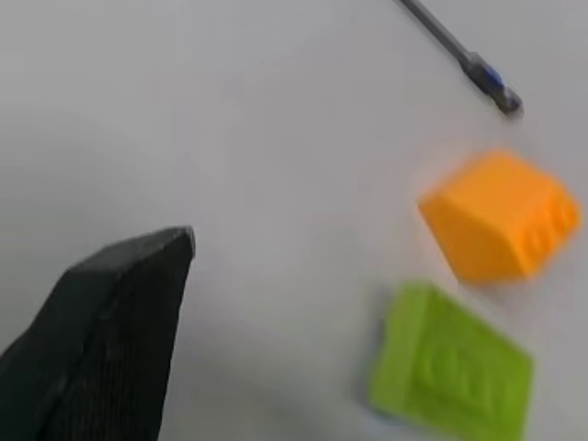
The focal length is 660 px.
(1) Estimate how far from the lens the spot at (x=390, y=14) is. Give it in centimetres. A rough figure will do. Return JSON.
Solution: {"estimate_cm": 23}
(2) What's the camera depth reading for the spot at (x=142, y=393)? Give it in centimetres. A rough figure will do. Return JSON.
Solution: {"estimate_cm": 8}
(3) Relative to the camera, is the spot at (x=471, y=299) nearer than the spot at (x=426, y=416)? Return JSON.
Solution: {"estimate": false}
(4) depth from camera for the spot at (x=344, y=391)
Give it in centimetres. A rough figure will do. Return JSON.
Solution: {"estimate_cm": 19}
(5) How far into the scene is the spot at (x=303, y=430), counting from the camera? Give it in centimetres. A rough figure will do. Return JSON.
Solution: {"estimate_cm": 18}
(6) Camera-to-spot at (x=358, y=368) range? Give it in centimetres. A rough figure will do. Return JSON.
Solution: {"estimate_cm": 20}
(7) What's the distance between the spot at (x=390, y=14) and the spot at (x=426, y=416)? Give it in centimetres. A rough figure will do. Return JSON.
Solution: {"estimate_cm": 14}
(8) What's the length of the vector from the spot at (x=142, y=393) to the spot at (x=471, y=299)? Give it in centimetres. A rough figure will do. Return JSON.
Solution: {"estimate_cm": 16}
